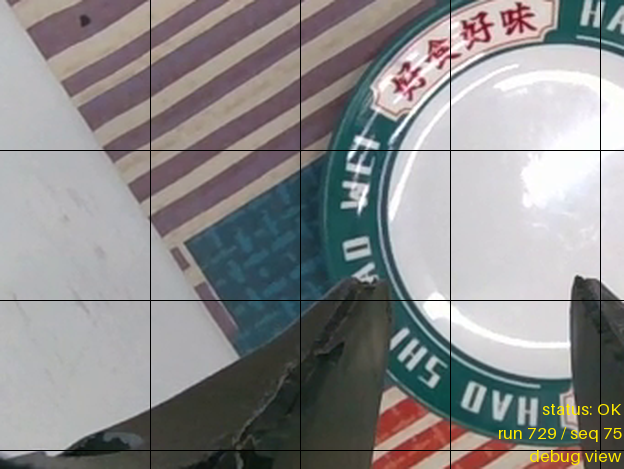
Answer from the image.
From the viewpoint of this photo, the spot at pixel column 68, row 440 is 403 mm away.
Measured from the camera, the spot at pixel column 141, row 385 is 392 mm away.
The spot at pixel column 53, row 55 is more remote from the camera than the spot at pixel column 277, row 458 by 296 mm.
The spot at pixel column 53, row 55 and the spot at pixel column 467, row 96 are 181 mm apart.
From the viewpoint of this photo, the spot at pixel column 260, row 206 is 368 mm away.
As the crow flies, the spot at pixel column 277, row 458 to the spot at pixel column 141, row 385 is 327 mm.
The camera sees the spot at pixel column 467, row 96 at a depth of 335 mm.
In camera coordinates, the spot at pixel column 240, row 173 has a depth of 367 mm.
